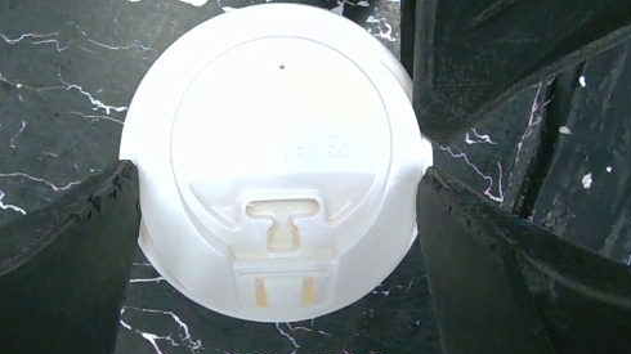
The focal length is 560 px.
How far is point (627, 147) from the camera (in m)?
0.28
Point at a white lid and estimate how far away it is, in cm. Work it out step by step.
Pixel: (276, 147)
Opposite edges: (243, 9), (312, 317)
Size in the image = √((312 - 243)² + (317 - 9)²) = 316 px
Physical size ≈ 8.4 cm
Depth = focal length × physical size / size in the image = 560 × 8.4 / 316 = 14.9 cm
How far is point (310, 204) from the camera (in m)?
0.15
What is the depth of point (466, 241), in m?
0.10
